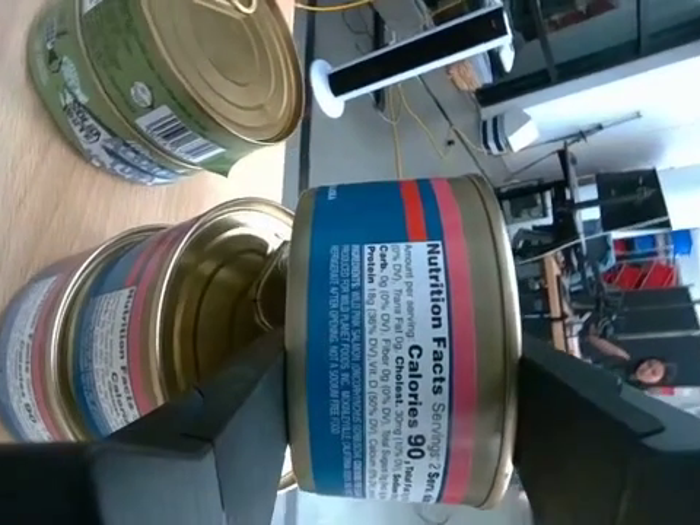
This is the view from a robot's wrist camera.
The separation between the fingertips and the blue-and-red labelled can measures 21 mm.
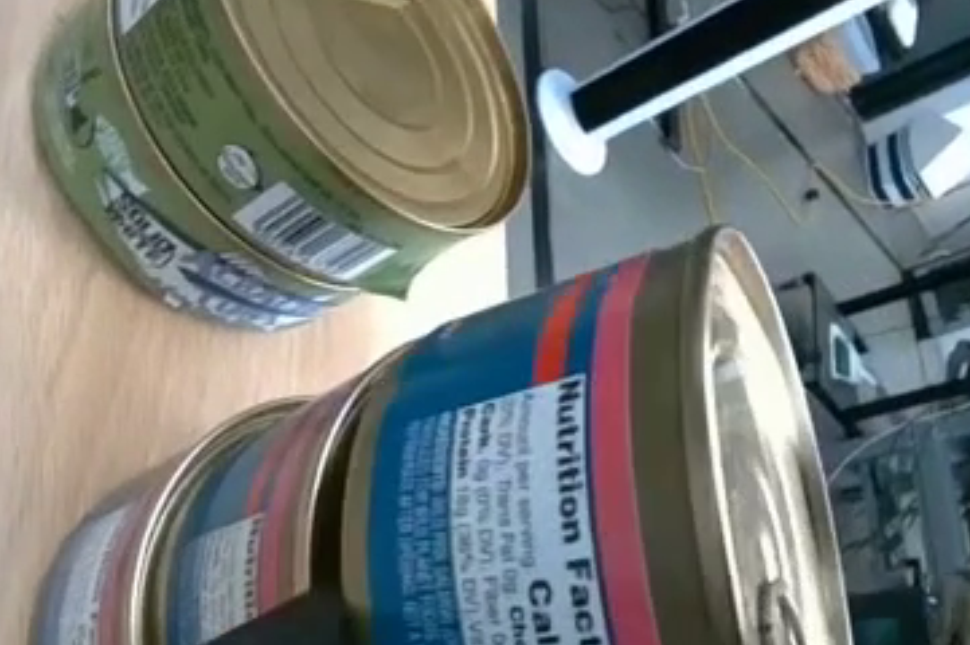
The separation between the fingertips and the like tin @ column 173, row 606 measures 78 mm.
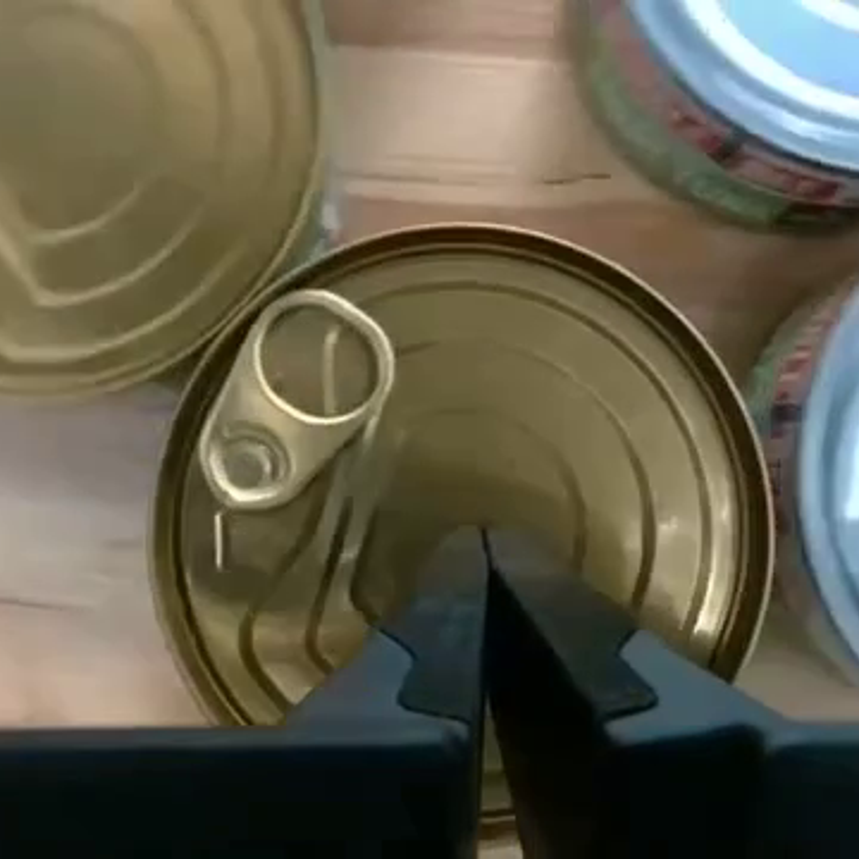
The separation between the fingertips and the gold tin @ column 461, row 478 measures 13 mm.
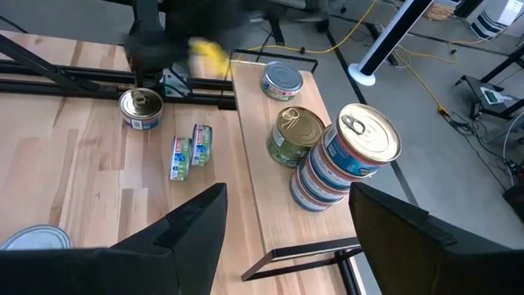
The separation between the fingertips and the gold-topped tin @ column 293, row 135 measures 312 mm.
